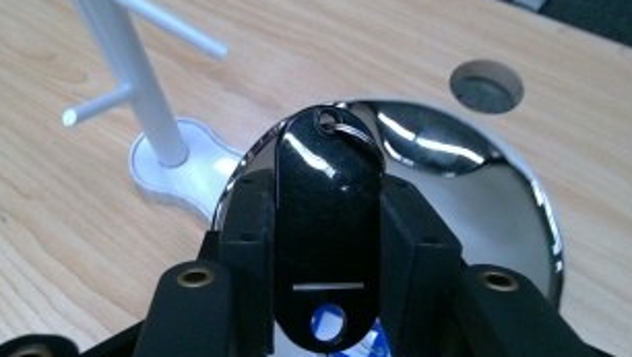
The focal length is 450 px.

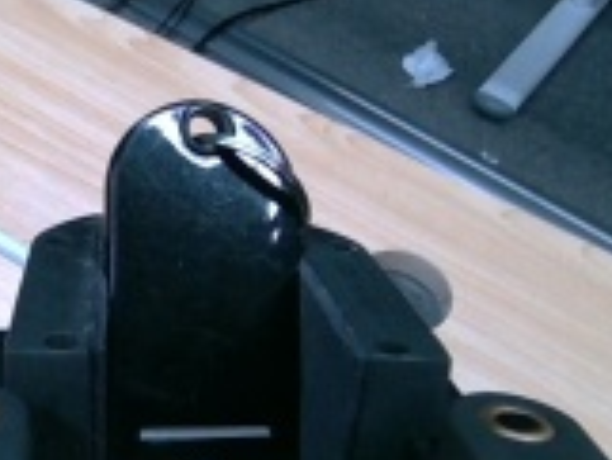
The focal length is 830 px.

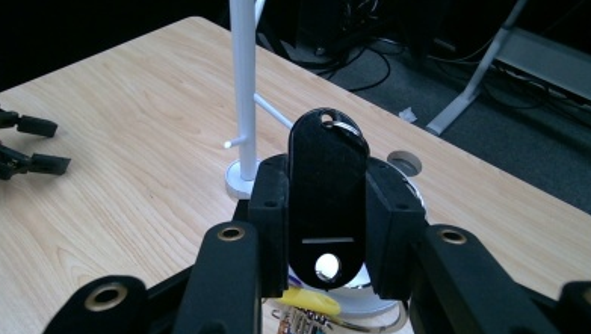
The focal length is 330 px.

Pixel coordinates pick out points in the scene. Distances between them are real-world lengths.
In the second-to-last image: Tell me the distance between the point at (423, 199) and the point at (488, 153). 94.2 centimeters.
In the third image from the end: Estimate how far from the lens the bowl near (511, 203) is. 16.8 centimeters.
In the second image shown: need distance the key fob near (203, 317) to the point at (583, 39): 157.8 centimeters.
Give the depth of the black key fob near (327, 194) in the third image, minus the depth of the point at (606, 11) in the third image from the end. -111.9 centimeters.
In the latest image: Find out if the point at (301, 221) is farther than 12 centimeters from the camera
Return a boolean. False
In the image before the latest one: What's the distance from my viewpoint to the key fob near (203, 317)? 9.5 centimeters.
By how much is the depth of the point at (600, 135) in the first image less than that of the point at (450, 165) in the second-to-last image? 105.4 centimeters.
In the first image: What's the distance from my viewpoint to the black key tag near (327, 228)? 9.7 centimeters.
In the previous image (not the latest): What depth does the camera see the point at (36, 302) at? 8.2 centimeters.
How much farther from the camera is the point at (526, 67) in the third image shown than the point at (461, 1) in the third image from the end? 97.5 centimeters.
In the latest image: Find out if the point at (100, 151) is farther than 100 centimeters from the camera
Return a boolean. False
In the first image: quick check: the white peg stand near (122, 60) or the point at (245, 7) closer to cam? The white peg stand near (122, 60).
